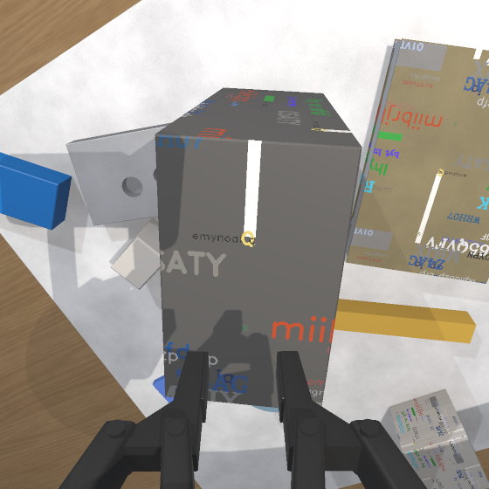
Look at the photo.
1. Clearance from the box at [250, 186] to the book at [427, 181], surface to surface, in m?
0.035
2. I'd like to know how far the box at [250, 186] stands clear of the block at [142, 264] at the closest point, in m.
0.038
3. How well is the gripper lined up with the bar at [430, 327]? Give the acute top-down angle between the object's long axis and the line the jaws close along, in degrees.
3
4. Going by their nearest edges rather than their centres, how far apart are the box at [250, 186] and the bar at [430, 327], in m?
0.053
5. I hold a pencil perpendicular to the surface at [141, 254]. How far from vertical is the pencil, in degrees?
0
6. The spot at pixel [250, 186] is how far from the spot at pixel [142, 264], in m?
0.221
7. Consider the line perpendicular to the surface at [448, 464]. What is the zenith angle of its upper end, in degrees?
0
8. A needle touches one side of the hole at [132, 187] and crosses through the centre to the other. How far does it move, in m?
0.018
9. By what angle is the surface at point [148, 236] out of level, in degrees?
90
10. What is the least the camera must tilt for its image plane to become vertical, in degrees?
65
